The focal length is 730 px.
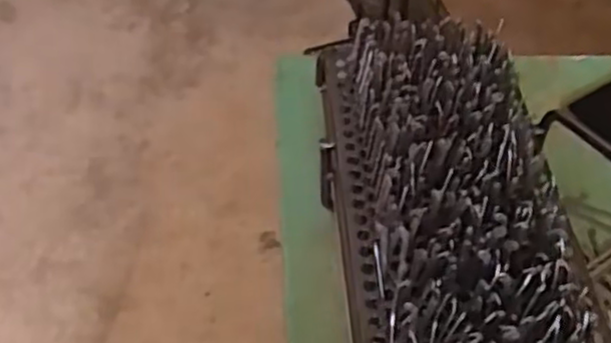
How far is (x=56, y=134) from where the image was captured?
4.659ft

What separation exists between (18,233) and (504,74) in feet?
3.550

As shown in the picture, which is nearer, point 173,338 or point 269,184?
point 173,338

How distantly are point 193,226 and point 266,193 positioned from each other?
14.0 centimetres

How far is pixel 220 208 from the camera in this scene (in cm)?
133.2

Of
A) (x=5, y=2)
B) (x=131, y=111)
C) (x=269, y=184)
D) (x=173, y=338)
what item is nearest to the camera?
(x=173, y=338)

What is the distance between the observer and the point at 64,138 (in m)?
1.440

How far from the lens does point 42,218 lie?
53.20 inches

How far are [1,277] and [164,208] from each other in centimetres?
28.0

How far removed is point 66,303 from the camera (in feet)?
3.974

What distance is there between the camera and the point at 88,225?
1.339 metres

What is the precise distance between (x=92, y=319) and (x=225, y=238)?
9.80 inches

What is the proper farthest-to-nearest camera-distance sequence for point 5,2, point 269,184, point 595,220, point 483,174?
point 5,2
point 269,184
point 595,220
point 483,174

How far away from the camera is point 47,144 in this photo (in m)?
1.411

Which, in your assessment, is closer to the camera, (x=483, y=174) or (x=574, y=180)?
(x=483, y=174)

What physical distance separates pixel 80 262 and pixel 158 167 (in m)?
0.236

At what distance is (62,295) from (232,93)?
0.520m

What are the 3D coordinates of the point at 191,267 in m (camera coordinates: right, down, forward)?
(-0.190, 0.161, 1.263)

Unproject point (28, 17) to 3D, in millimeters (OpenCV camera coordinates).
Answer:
(-615, -345, 1685)

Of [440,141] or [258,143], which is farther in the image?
[258,143]

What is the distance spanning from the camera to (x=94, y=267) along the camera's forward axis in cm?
125.0

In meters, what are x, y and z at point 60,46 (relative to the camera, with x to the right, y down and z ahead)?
(-0.532, -0.274, 1.646)

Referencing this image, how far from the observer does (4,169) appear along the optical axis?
4.600 ft
